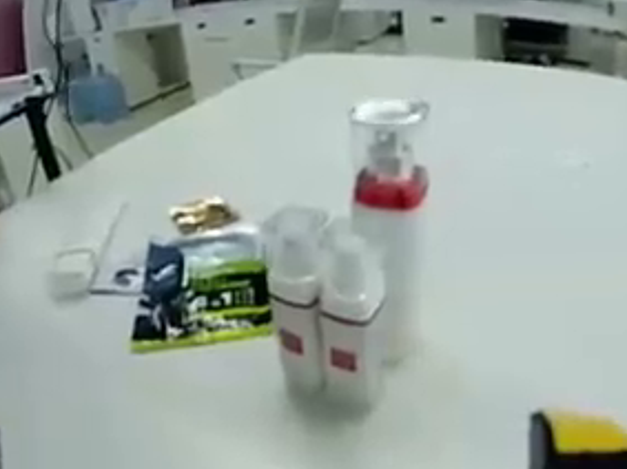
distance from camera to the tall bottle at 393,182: 23.3cm.
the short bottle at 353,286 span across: 3.2cm.
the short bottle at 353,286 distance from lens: 21.7cm.
